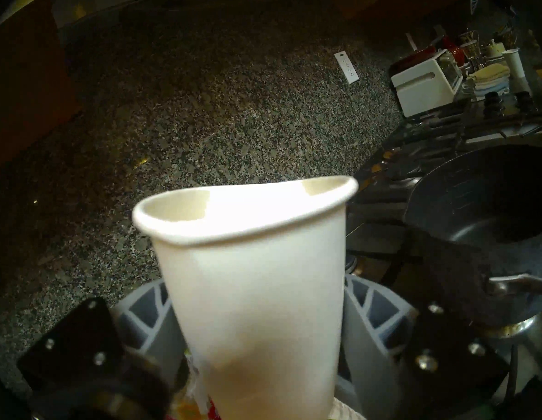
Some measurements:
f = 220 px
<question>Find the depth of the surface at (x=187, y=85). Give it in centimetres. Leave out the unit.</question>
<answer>42.9</answer>
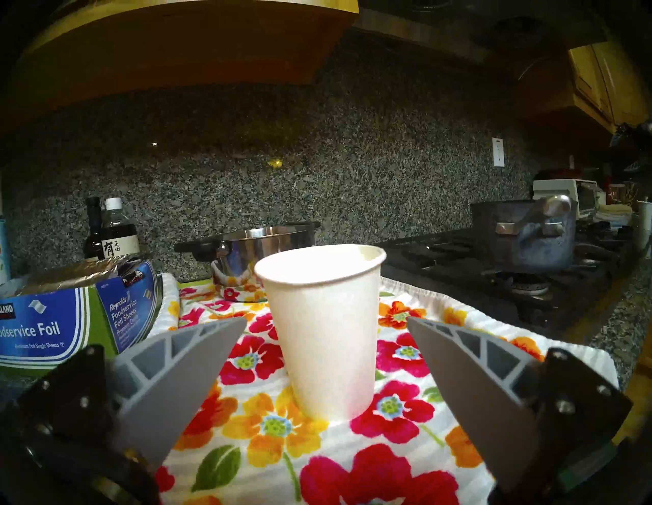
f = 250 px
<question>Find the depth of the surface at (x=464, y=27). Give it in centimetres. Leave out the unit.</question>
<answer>60.3</answer>
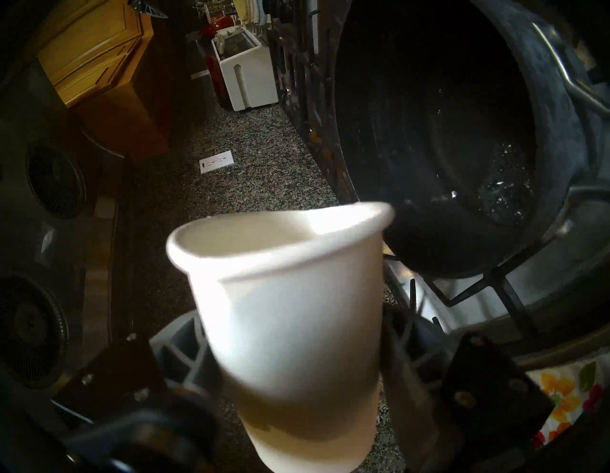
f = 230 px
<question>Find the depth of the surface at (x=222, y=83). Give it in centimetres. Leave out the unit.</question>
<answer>77.9</answer>
